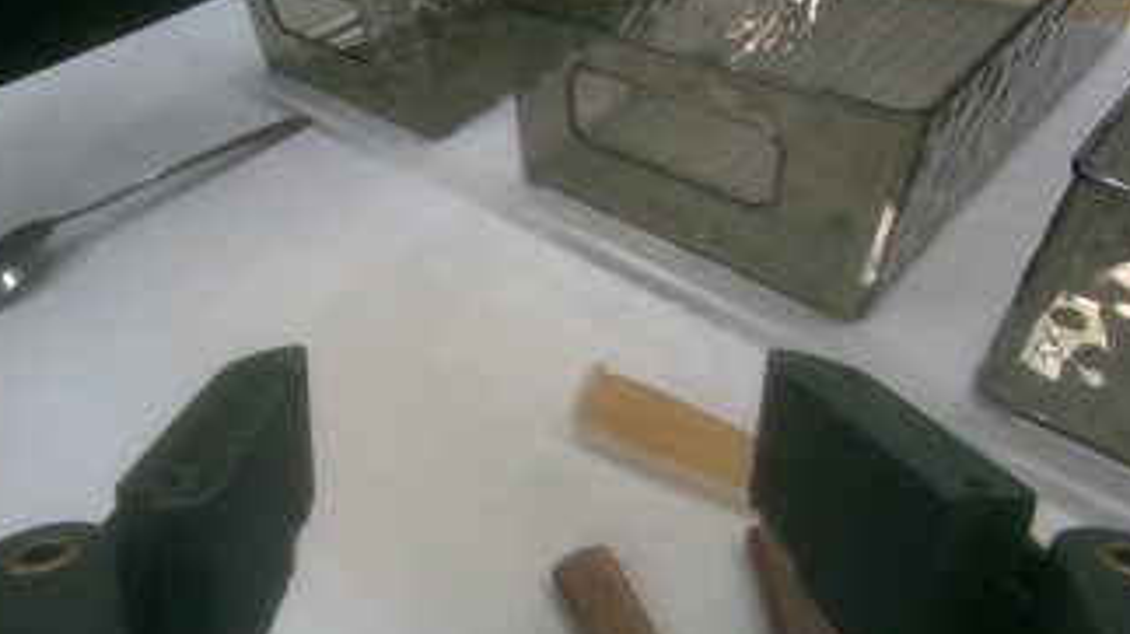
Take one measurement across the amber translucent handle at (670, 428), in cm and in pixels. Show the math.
Physical size: about 2.3 cm
Opposite edges: (653, 470), (683, 399)
Size in pixels = sqrt((683 - 653)^2 + (470 - 399)^2) = 77 px
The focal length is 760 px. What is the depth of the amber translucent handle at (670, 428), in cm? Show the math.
Distance from the camera = focal length * physical size / size in pixels = 760 * 2.3 / 77 = 22.7 cm
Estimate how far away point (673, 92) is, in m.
0.24
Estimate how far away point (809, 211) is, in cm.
23.1
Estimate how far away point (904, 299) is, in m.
0.25
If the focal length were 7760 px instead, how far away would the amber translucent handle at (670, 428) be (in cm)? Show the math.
Distance from the camera = focal length * physical size / size in pixels = 7760 * 2.3 / 77 = 231.8 cm
